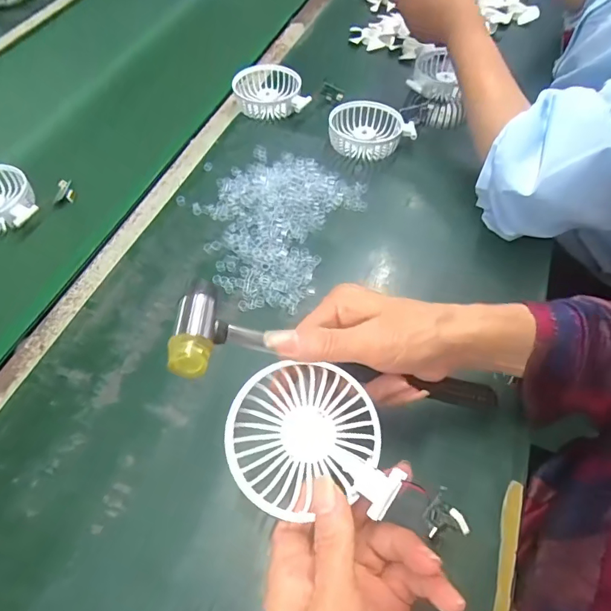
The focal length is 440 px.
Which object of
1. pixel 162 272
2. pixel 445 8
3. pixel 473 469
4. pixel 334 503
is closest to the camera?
pixel 334 503

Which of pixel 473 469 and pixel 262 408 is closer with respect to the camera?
pixel 262 408

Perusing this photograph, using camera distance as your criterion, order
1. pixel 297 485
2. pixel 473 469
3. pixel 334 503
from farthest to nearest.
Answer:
pixel 473 469 > pixel 297 485 > pixel 334 503

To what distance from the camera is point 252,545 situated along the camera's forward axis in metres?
0.31

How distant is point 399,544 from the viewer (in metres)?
0.23

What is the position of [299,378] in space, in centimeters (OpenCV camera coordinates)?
(-0.4, 4.8, 29.3)

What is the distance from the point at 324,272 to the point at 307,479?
224 mm

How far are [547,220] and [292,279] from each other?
0.25 meters

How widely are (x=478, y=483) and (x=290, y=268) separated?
0.818 feet

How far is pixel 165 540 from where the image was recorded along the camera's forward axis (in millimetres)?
319

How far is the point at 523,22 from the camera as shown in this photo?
749 mm

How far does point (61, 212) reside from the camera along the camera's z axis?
1.683ft

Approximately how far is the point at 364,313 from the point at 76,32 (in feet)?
2.70

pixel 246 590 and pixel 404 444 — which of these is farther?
pixel 404 444

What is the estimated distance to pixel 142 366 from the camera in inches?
15.20

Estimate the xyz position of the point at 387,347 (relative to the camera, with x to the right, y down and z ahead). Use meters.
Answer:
(0.048, 0.024, 0.257)

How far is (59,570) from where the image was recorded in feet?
1.00

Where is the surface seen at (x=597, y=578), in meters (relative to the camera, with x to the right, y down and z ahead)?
(0.161, 0.150, 0.243)

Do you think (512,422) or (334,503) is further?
(512,422)

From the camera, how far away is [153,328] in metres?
0.41

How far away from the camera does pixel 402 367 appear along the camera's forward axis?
0.881ft

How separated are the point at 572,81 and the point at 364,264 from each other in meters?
0.32

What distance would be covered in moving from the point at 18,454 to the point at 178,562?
153 mm
